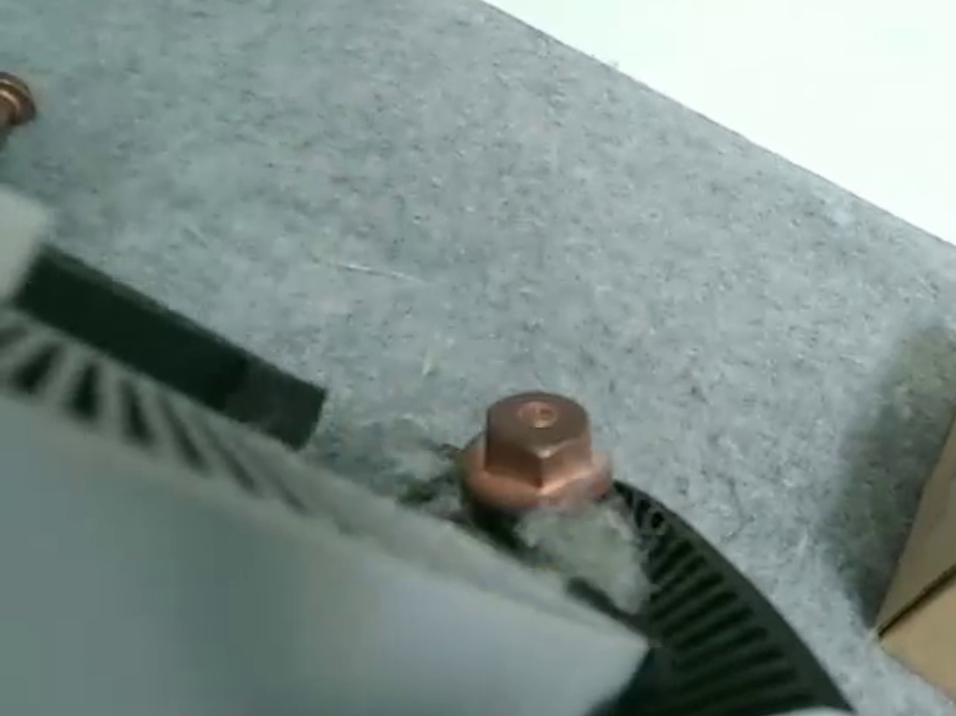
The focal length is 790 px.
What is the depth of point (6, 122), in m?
0.289
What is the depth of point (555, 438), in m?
0.099
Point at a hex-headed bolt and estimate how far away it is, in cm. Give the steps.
Pixel: (534, 460)
Endpoints: (525, 393), (541, 506)
Size in pixels = sqrt((541 - 525)^2 + (506 - 393)^2) = 114 px
True size ≈ 1.5 cm
Depth = focal length * true size / size in pixels = 790 * 1.5 / 114 = 10.4 cm
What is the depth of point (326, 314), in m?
0.273
